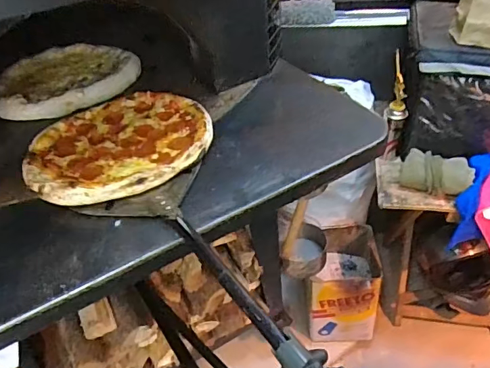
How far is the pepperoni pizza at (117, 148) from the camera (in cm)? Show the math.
Edge pixels: (25, 184), (209, 114)
Real size ≈ 31.8 cm
Size in pixels = √((209 − 25)² + (184 − 114)²) = 197 px
Focal length ≈ 460 px
Distance = focal length × real size / size in pixels = 460 × 31.8 / 197 = 74.3 cm
